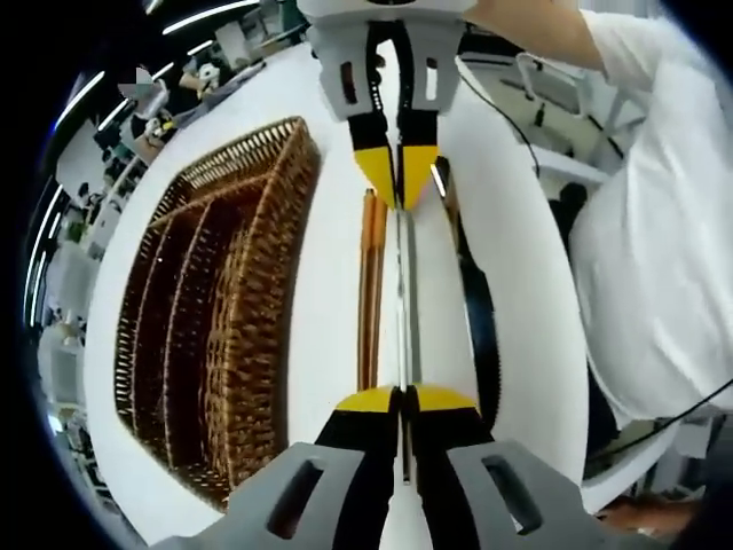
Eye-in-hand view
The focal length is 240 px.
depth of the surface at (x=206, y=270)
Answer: roughly 169 millimeters
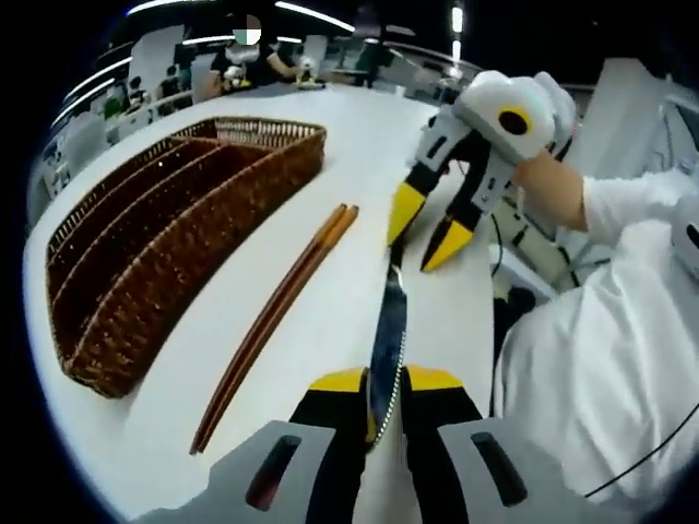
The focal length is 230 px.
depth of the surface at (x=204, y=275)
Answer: roughly 134 millimeters
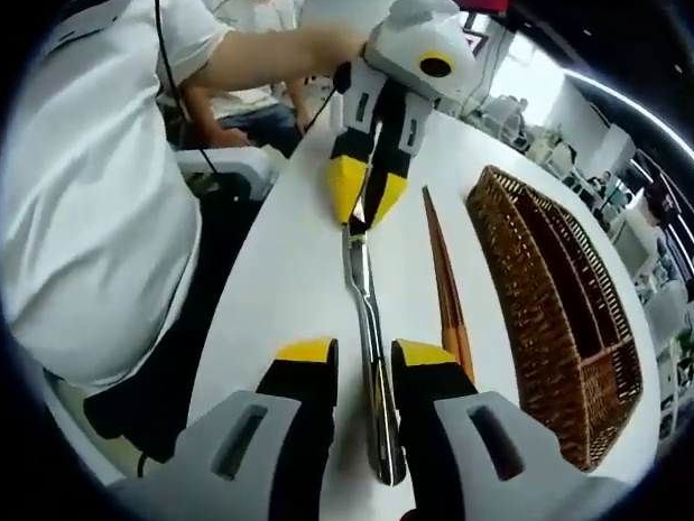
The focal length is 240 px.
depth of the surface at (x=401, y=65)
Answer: roughly 128 millimeters
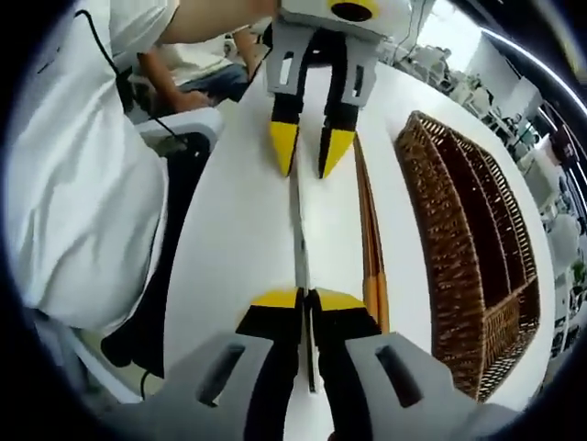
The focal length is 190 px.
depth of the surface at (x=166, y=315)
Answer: roughly 95 millimeters
